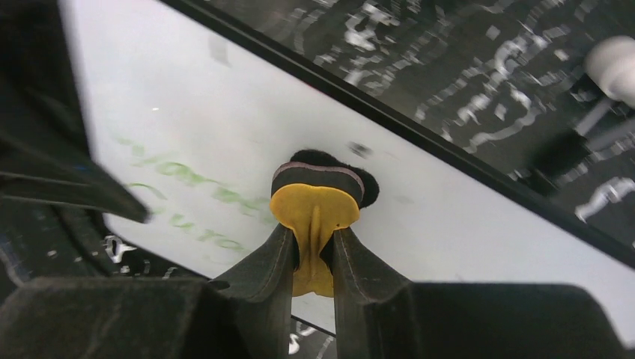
viewer distance to point (586, 167): 27.2 cm.
proximity winner the yellow eraser at (314, 206) vs point (405, 89): The yellow eraser at (314, 206).
depth separation point (141, 292) to point (420, 194): 9.7 cm.
which farther point (108, 181) or point (519, 28): Point (519, 28).
point (395, 99) depth (from camera): 28.9 cm.
